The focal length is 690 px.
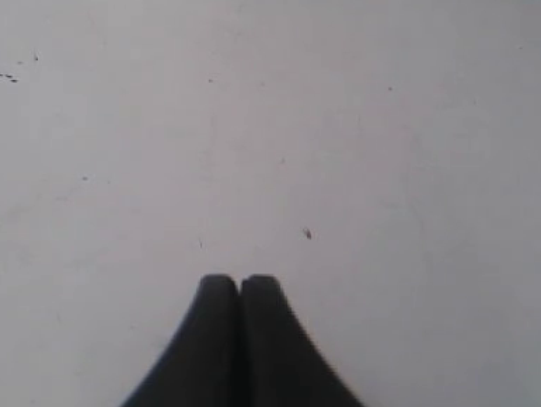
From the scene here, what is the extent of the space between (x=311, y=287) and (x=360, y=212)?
3.6 centimetres

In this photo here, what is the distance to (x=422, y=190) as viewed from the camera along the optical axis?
0.253 metres

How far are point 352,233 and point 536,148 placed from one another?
0.089 metres

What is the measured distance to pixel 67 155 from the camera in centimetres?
24.1

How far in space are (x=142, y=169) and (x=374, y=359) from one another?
100mm

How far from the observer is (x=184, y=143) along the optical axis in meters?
0.251

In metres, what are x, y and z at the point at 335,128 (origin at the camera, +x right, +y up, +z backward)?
(0.025, 0.029, -0.266)

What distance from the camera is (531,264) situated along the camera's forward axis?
240 millimetres

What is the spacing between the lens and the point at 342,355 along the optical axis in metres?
0.211

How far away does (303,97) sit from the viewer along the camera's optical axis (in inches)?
10.78

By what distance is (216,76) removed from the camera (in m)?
0.274

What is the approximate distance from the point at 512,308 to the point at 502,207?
0.041m

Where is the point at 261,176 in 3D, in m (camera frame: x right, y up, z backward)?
(-0.003, 0.010, -0.247)

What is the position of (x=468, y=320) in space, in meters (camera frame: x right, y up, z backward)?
(0.061, -0.036, -0.224)

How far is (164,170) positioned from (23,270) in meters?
0.059

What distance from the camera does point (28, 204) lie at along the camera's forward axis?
0.227 metres

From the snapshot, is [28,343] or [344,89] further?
[344,89]

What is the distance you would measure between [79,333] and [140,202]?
5.0 centimetres

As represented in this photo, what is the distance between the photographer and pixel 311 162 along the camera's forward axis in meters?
0.254
